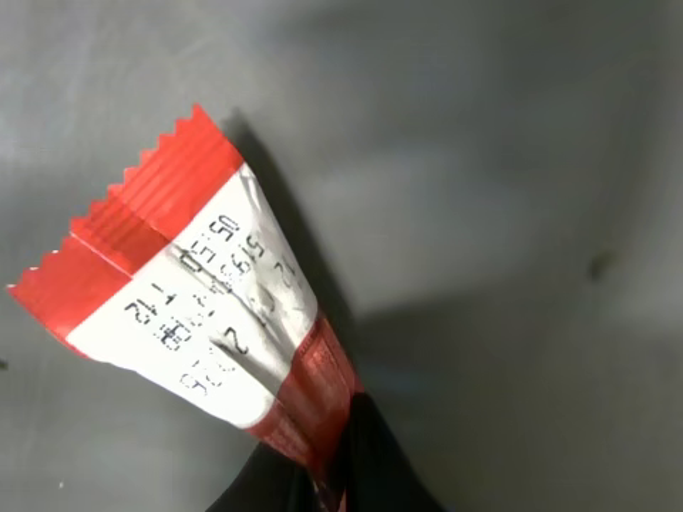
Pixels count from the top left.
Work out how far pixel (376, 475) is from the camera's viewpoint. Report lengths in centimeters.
Estimated at 6.3 centimeters.

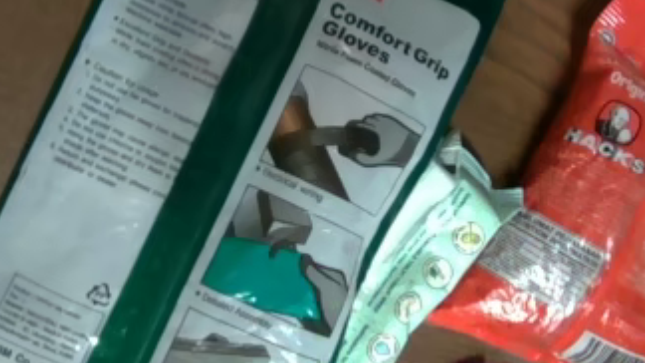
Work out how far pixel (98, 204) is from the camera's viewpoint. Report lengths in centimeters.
Estimated at 23.1 centimeters.

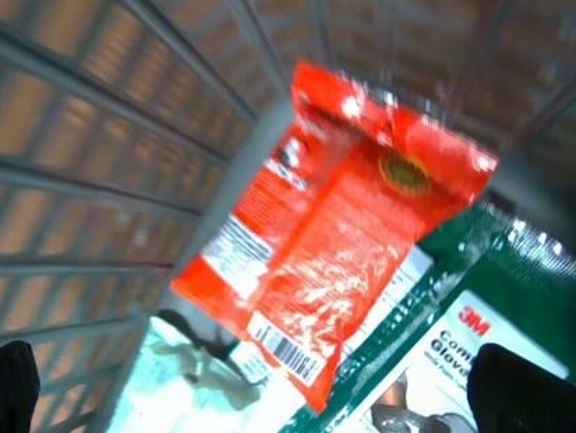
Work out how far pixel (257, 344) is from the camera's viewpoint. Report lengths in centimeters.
Estimated at 24.4 centimeters.

